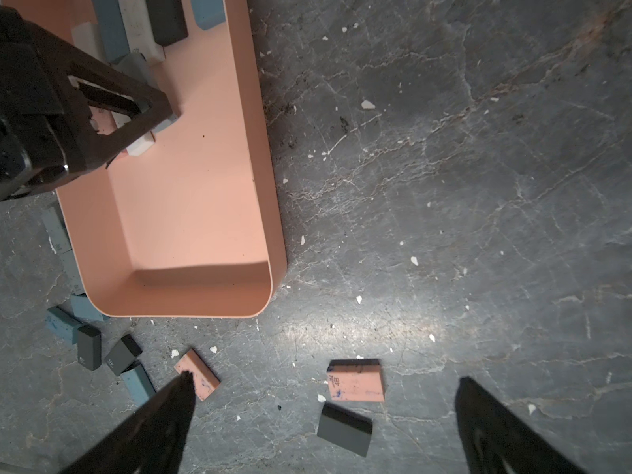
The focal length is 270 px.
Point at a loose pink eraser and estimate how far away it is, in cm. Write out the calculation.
Location: (356, 382)
Edges: (327, 380), (383, 380)
Span in the image = 383 - 327 = 56 px
Real span ~ 4.6 cm
Depth = focal length * real span / span in the image = 270 * 4.6 / 56 = 22.2 cm
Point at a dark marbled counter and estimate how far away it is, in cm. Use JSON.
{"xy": [495, 204], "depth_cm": 17.3}
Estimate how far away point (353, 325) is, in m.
0.216
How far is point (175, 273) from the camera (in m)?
0.255
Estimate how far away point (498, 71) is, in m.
0.159
